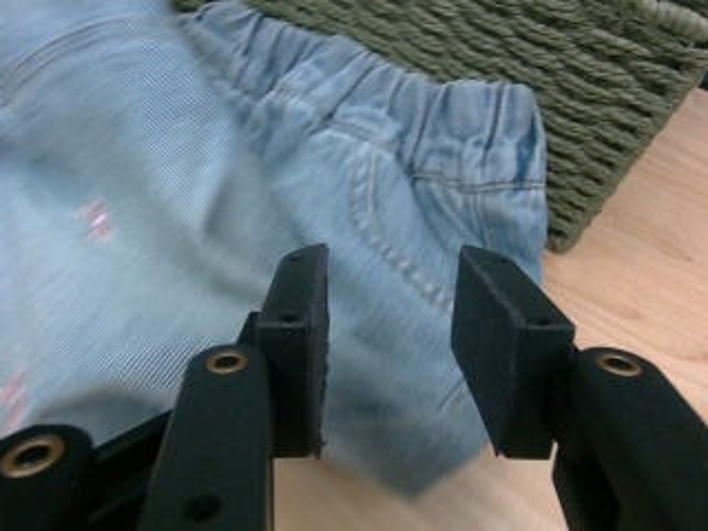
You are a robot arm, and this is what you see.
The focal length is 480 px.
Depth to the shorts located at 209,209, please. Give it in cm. 18.8 centimetres
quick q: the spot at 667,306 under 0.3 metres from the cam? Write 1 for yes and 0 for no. 1
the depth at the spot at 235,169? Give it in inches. 7.9 inches
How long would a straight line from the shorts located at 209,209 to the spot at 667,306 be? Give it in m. 0.222 metres
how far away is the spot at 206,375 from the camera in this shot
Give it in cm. 6.8 centimetres
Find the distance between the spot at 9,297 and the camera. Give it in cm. 17.4 centimetres
